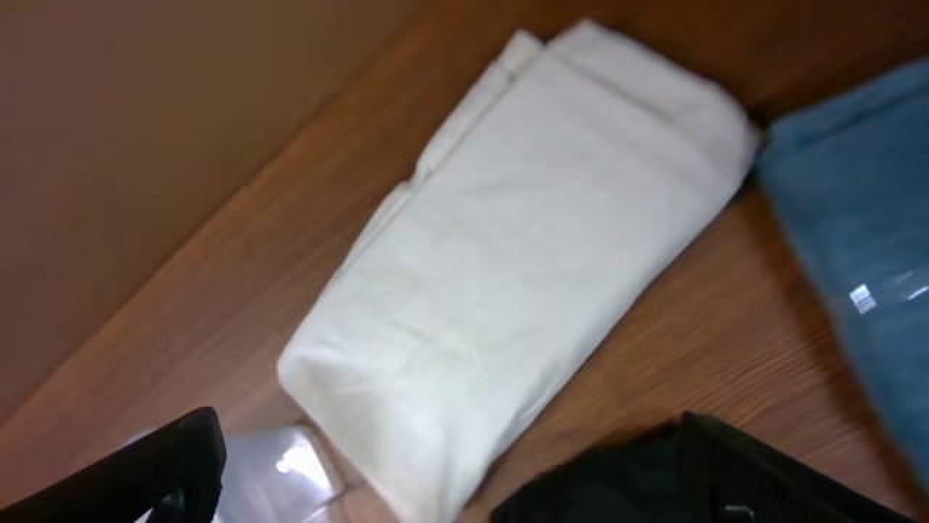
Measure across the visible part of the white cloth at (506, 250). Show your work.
True span: about 33.2 cm
Edges: (338, 446), (669, 62)
Apparent span = sqrt((669 - 338)^2 + (446 - 62)^2) = 507 px
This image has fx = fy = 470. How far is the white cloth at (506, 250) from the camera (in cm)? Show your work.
Distance from the camera = focal length * true span / apparent span = 470 * 33.2 / 507 = 30.8 cm
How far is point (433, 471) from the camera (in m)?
0.304
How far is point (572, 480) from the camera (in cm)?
28.1
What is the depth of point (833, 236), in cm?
25.4
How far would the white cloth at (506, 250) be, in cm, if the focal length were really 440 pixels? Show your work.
Distance from the camera = focal length * true span / apparent span = 440 * 33.2 / 507 = 28.8 cm
